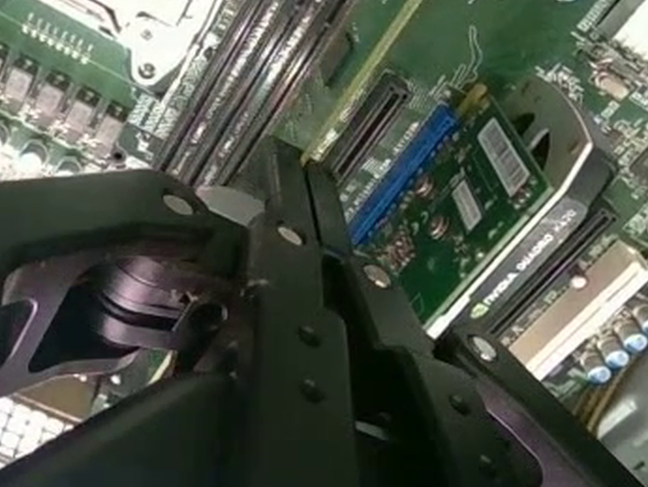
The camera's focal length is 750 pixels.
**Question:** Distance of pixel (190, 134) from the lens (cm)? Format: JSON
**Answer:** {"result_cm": 23.5}

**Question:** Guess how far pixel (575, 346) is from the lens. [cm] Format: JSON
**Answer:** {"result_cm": 27.2}

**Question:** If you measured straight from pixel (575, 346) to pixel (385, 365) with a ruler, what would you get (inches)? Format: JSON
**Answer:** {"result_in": 7.1}

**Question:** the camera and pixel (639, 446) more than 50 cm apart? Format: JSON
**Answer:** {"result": false}

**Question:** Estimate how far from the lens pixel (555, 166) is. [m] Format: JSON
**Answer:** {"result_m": 0.179}

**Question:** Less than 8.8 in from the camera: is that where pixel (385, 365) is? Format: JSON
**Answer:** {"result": true}

